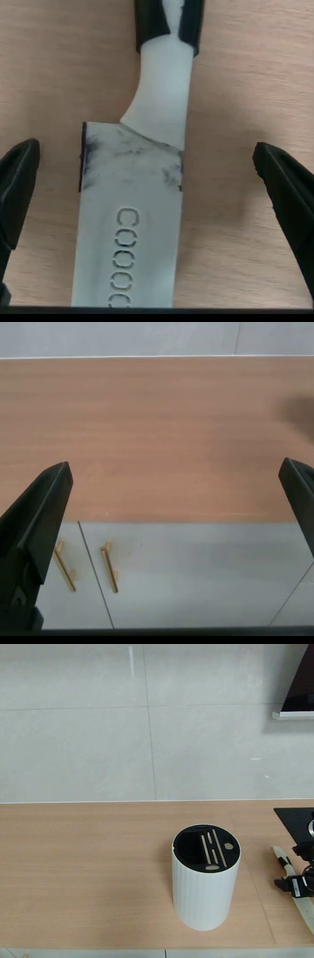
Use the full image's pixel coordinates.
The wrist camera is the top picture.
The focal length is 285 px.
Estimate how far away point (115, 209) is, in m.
0.126
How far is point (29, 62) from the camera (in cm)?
15.0
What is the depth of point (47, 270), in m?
0.147
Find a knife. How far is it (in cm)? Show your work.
Location: (131, 228)
Edge pixels: (82, 147), (182, 157)
Size in the image = sqrt((182 - 82)^2 + (157 - 147)^2) = 100 px
Actual size: about 4.5 cm
Depth = focal length * actual size / size in the image = 285 * 4.5 / 100 = 12.8 cm
